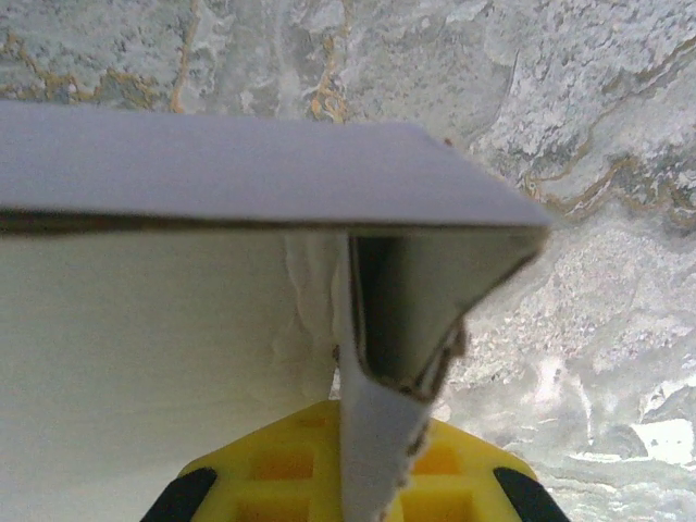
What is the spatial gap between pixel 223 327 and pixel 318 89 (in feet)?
0.234

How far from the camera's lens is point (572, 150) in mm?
142

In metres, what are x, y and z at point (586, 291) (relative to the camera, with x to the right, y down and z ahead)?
(0.086, 0.011, 0.152)

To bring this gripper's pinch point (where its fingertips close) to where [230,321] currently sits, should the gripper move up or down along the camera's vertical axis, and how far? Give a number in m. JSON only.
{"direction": "up", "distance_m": 0.019}

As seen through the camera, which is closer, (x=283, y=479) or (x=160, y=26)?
(x=283, y=479)

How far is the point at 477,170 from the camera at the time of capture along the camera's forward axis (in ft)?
0.437

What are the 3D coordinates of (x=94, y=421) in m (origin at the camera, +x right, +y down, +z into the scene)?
(-0.069, 0.043, 0.113)

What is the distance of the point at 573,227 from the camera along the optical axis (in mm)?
147

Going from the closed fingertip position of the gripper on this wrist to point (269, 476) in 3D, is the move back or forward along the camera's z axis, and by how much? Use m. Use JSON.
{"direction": "back", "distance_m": 0.022}

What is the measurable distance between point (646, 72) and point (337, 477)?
0.165 m

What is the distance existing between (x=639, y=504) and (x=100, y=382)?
20.8 centimetres

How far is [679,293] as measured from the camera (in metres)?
0.164

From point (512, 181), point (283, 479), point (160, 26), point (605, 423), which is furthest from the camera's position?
point (605, 423)

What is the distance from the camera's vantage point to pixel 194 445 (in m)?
0.123

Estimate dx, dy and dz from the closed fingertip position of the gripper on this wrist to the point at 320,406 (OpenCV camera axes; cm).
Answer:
(-0.7, -0.6, -0.7)

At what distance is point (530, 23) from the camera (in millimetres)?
132

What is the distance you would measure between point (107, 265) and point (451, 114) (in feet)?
0.347

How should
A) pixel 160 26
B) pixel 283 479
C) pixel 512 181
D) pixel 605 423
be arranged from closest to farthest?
1. pixel 283 479
2. pixel 160 26
3. pixel 512 181
4. pixel 605 423

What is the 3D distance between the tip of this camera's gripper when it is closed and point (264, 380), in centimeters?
4.0

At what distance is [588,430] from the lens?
0.162 m

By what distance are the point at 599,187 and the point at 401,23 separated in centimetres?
8.8

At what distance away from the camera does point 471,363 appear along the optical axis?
0.473 ft

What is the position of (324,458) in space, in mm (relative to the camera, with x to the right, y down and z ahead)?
(-4, 31, 67)

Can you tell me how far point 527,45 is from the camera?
5.22 inches

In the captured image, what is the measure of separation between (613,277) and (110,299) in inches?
6.49

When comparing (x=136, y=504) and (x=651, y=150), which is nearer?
(x=136, y=504)

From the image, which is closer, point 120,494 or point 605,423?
point 120,494
